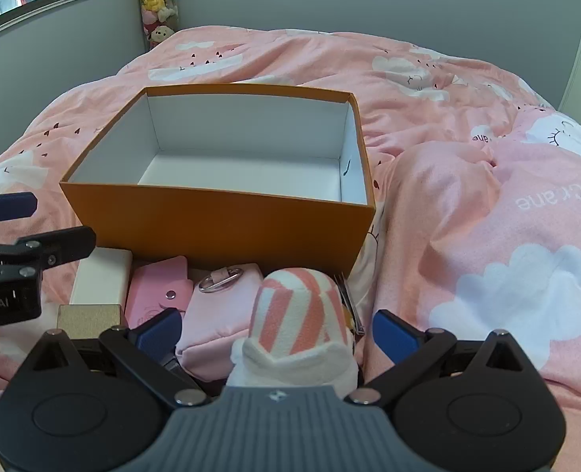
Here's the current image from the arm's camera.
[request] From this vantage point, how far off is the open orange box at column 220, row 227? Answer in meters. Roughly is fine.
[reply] 0.26 meters
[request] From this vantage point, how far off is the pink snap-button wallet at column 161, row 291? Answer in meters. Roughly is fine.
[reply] 0.28 meters
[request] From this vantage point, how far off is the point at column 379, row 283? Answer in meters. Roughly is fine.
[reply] 0.26 meters
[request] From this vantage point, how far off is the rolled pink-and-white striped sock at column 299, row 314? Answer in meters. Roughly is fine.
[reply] 0.13 meters
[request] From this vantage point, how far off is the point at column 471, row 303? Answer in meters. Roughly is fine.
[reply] 0.22 meters
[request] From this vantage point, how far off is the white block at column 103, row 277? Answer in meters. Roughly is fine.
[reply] 0.27 meters
